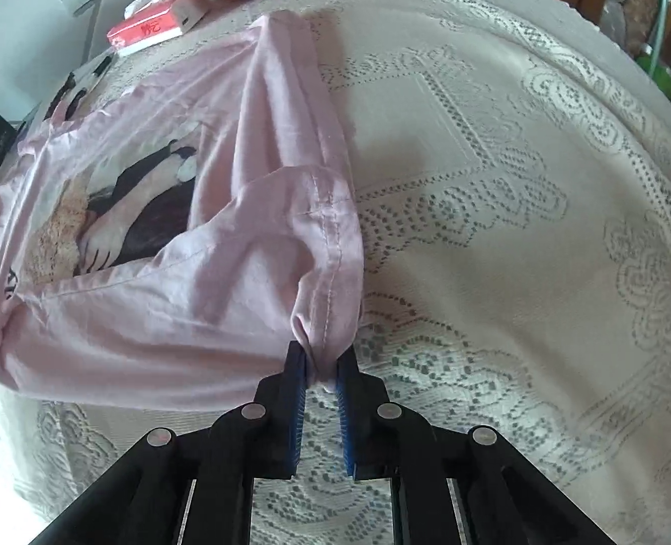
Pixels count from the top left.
[INFO] lens-to-point at (520, 275) distance (cm): 13.0
[INFO] the point at (423, 437) / the pink T-shirt located at (137, 308) distance (cm): 14.9
[INFO] depth margin the point at (244, 77) over the pink T-shirt located at (137, 308) (cm): 5.9
